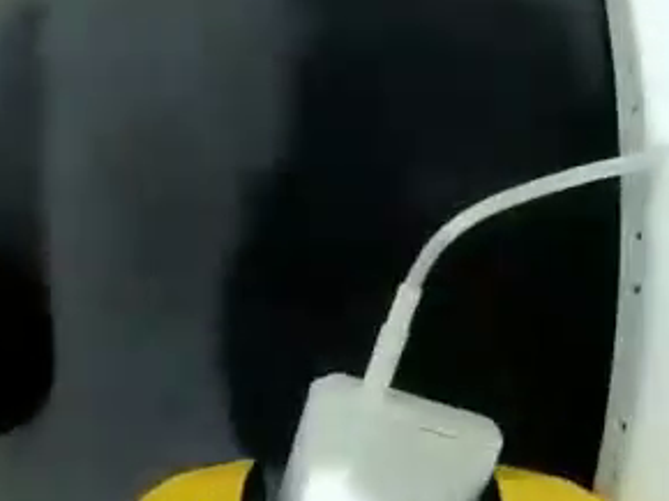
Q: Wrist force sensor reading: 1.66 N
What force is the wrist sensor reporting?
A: 1.66 N
Q: In this picture, how far from the camera is pixel column 344, row 432? Answer in m.
A: 0.096
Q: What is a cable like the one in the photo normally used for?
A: It is normally used to carry electrical power or data to a device.
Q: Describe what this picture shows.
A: A white, block-shaped device with a white cable coming out of its top sits between yellow parts at the bottom of the view, against a dark, blurry background.
Q: Work out how far the charger at column 370, row 492 is from the camera's viewpoint. Answer in m.
A: 0.093
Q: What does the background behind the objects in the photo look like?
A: It is a dark, blurry surface in black and grey, with a pale edge along the right side.
